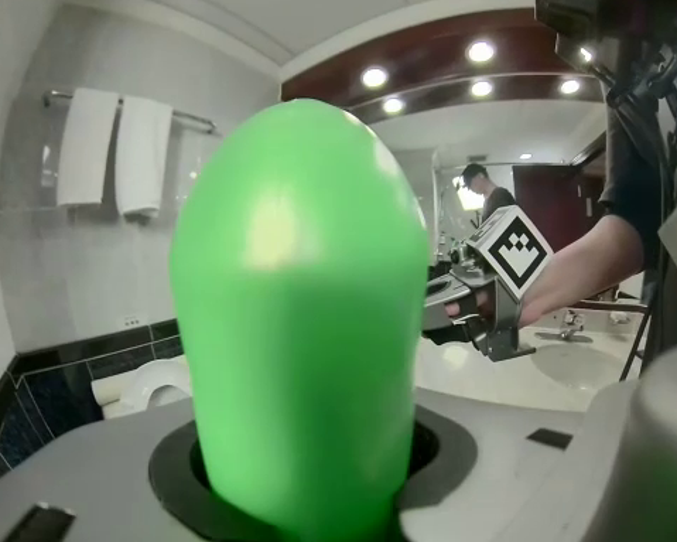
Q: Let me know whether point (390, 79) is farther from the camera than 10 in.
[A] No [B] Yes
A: B
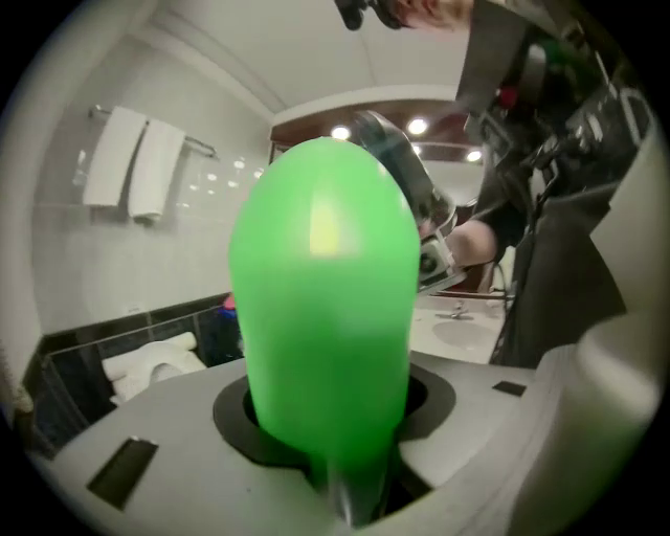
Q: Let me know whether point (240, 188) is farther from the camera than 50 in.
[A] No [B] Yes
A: A
